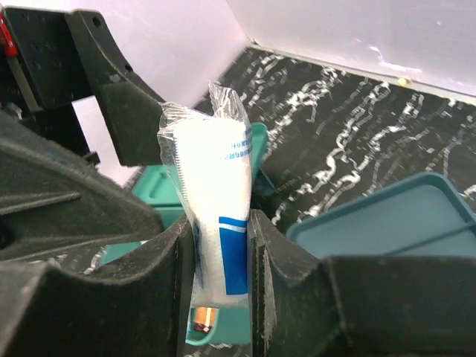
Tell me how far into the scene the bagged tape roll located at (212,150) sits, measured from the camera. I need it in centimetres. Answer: 11.0
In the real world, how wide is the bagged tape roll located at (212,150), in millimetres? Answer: 25
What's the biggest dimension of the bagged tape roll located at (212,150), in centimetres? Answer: 8.4
